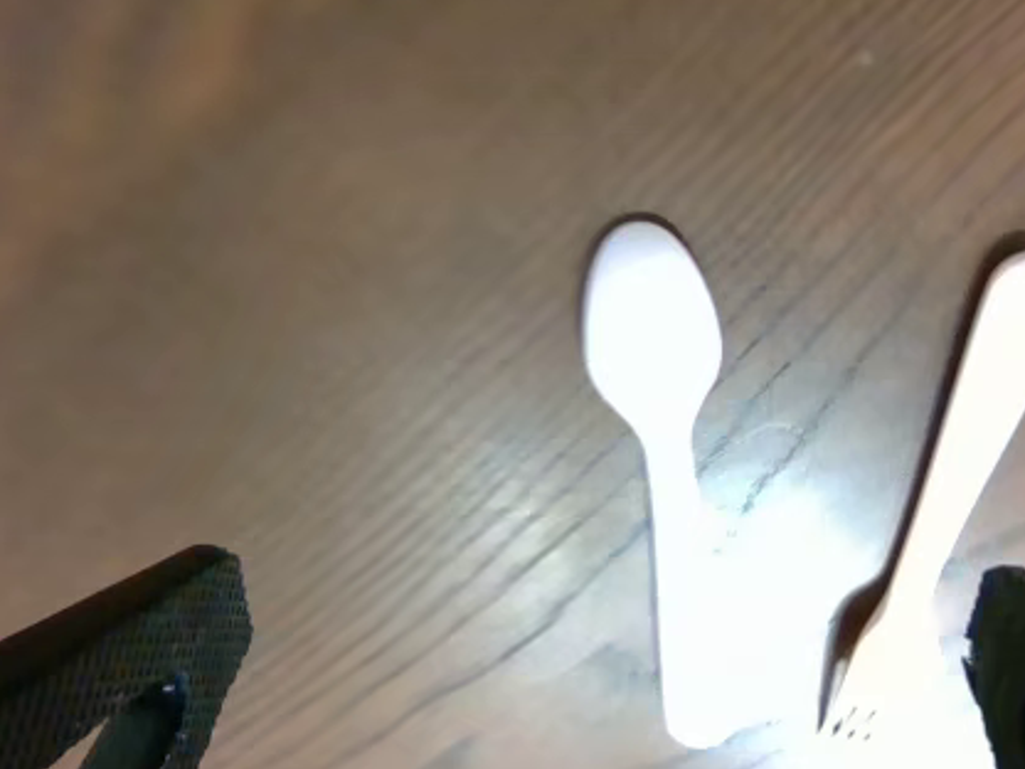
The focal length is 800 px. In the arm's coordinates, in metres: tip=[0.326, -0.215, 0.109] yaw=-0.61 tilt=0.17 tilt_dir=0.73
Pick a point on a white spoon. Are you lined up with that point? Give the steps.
White spoon: pixel (649, 316)
Going straight down, the gripper lands at: (586, 347)
Error right in the picture ~ 0.015 m
Error up in the picture ~ 0.008 m
Picture right, in the arm's axes = (cos(yaw), sin(yaw)) = (cos(-0.61), sin(-0.61)) = (0.820, -0.573)
Picture up, in the arm's axes = (-sin(yaw), cos(yaw)) = (0.573, 0.820)
Move = error right * picture right + error up * picture up = 0.015 * (0.820, -0.573) + 0.008 * (0.573, 0.820) = (0.017, -0.002) m
Goal = tip + move = (0.326, -0.215) + (0.017, -0.002) = (0.343, -0.217) m
Length of the move = sqrt(0.017**2 + (-0.002)**2) = 0.017 m
Lined up (within 0.02 m)? 0.017 < 0.02, so yes
